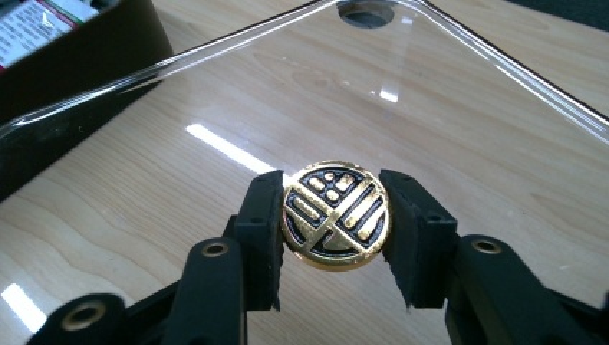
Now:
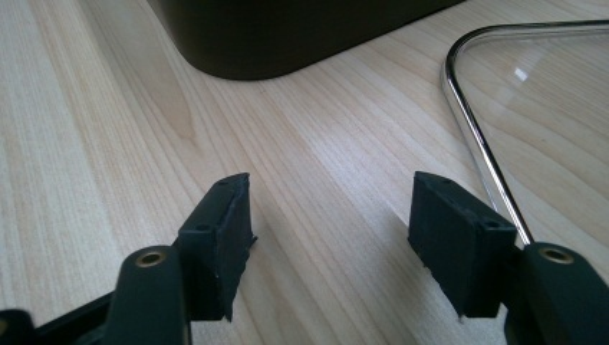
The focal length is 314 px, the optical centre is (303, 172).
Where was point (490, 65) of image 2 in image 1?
[96, 201]
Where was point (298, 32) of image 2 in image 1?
out of view
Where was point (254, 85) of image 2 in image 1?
out of view
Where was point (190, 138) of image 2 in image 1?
out of view
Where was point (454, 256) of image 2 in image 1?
on the gripper
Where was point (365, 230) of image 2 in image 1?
out of view
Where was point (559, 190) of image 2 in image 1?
hidden
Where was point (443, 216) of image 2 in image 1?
on the gripper
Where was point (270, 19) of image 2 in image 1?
out of view
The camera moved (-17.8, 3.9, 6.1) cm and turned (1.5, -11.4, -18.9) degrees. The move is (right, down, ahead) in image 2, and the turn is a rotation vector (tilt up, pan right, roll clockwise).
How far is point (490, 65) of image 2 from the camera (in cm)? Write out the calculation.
Match in image 1: (96, 201)
Lens distortion: small
Without the rotation = (96, 201) rotated by (-1.5, 11.4, 18.9) degrees = (176, 154)
Disparity in x = 176 − 490 = -314 px
Pixels from centre = 176 − 303 = -127 px
Depth = (focal length × move right − pixels from centre × move ahead) / disparity = (314 × (-17.8) − (-127) × 6.1) / (-314) = (-5589.2 − (-774.7)) / (-314) = -4814.5 / (-314) = 15.3 cm
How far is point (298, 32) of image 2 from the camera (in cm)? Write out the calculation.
Match in image 1: out of view, so can't triangulate
Depth by eye ≈ 13.2 cm
